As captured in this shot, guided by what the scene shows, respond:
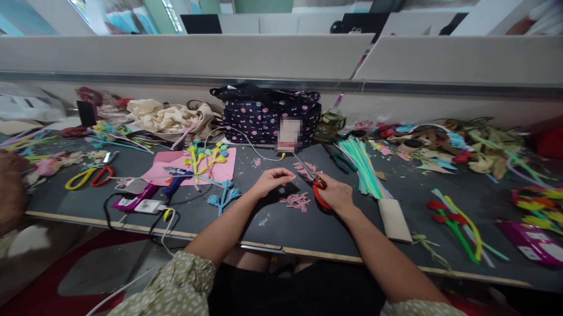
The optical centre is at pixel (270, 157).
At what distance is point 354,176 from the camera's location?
1.552ft

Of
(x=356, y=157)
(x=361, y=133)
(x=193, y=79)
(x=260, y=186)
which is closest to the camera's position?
(x=260, y=186)

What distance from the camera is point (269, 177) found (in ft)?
1.188

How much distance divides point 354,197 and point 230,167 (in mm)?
426

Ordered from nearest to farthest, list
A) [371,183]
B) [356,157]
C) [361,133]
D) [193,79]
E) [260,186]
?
[260,186] → [371,183] → [356,157] → [361,133] → [193,79]

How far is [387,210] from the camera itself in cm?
36.3

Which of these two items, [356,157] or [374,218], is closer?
[374,218]

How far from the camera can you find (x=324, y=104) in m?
0.830

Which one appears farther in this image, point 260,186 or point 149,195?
point 149,195

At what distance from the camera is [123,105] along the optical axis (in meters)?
0.564

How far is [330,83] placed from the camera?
0.463 m

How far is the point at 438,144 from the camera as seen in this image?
0.566 metres

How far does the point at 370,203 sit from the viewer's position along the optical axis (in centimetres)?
40.1

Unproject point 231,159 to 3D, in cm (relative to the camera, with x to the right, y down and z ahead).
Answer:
(-14.9, 0.9, 53.3)

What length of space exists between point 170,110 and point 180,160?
0.281 m

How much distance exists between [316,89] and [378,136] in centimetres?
43.1

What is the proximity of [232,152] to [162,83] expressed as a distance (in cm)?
61.4

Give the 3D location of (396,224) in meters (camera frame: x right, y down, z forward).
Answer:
(0.304, 0.214, 0.336)

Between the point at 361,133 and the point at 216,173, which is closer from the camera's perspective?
the point at 216,173

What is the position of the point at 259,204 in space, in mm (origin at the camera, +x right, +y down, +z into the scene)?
(-31, 176, 393)

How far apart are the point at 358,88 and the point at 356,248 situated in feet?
1.988

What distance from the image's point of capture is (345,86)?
0.455 metres

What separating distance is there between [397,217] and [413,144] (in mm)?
403
